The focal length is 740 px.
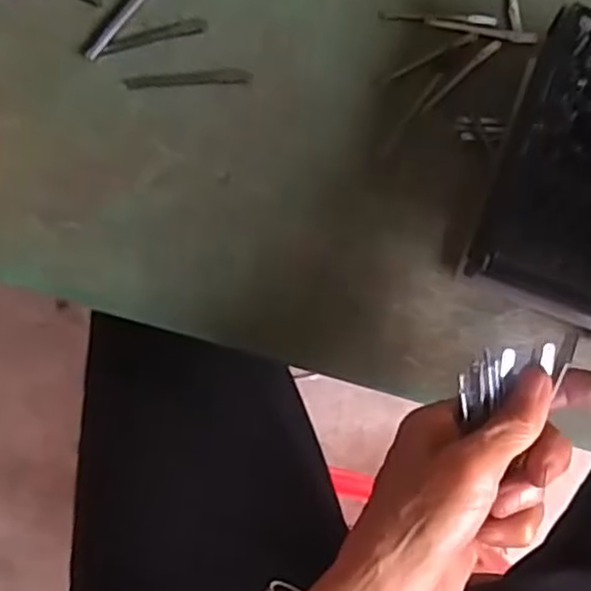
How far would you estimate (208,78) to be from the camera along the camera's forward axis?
443 millimetres

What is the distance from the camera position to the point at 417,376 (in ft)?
1.35

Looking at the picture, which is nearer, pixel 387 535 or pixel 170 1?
pixel 387 535

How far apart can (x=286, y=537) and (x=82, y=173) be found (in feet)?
0.79

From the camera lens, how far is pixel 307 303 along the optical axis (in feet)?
1.38

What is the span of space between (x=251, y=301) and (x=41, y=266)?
11.4 cm

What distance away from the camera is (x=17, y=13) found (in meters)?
0.45

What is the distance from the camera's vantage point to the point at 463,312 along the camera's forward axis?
0.42m

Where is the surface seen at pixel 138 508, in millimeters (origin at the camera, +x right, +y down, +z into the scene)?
(-94, 130, 452)

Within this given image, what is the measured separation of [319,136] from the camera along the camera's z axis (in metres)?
0.44

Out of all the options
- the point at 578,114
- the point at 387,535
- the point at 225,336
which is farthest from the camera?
the point at 225,336

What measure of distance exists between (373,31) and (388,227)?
0.12 meters

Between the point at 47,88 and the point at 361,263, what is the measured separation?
197mm

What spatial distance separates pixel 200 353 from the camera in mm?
462

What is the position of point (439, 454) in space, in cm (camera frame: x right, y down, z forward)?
(5.8, 6.4, 28.7)

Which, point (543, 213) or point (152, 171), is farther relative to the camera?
point (152, 171)

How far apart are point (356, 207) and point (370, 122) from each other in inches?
1.96

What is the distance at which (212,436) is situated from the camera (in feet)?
1.48

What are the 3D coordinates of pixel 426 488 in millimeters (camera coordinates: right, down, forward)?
(51, 76, 279)

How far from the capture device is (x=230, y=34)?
447mm

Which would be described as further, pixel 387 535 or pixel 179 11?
pixel 179 11

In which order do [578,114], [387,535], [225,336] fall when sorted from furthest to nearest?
[225,336]
[578,114]
[387,535]

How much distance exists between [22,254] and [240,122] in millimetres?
139
